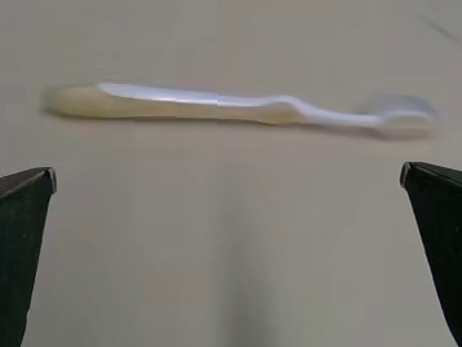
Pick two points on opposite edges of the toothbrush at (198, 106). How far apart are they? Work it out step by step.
Real size ≈ 18.7 cm
Endpoints: (44, 98), (436, 119)
Apparent size = √((436 − 44)² + (119 − 98)²) = 393 px
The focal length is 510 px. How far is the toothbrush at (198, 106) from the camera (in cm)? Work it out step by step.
Distance = focal length × real size / apparent size = 510 × 18.7 / 393 = 24.3 cm
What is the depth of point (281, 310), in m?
0.17
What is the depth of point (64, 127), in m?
0.22
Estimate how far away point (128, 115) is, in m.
0.23
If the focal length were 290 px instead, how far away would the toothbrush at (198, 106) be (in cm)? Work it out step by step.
Distance = focal length × real size / apparent size = 290 × 18.7 / 393 = 13.8 cm
